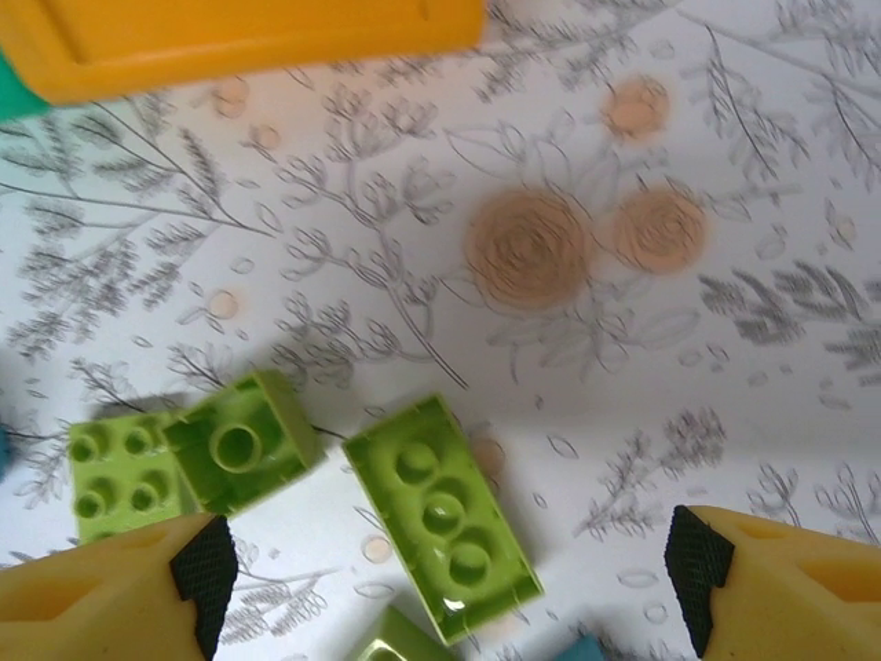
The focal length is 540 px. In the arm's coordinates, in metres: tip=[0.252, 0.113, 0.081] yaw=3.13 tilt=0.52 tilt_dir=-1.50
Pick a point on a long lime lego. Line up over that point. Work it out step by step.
Long lime lego: pixel (441, 517)
Spot straight below the gripper: (458, 469)
Offset right in the image ≈ -0.005 m
Offset up in the image ≈ -0.013 m
Image right, in the arm's axes = (cos(yaw), sin(yaw)) = (cos(3.13), sin(3.13)) = (-1.000, 0.012)
Image up, in the arm's axes = (-sin(yaw), cos(yaw)) = (-0.012, -1.000)
Move = offset right × image right + offset up × image up = -0.005 × (-1.000, 0.012) + (-0.013) × (-0.012, -1.000) = (0.005, 0.013) m
New position = tip + move = (0.252, 0.113) + (0.005, 0.013) = (0.257, 0.126) m
Length of the move = √(0.005² + 0.013²) = 0.014 m
Lined up already (within 0.02 m)? 0.014 < 0.02, so yes
